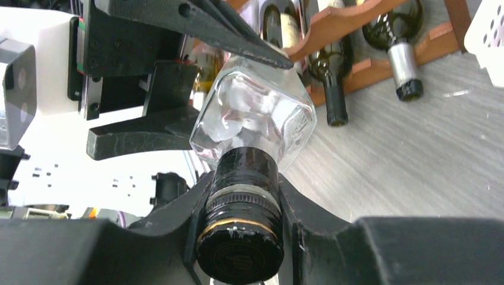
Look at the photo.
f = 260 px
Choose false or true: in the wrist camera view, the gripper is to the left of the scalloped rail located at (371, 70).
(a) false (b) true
(b) true
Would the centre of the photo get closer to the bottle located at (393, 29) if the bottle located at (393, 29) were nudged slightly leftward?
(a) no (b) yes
(b) yes
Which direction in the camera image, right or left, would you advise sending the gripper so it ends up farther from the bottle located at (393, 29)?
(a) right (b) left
(b) left
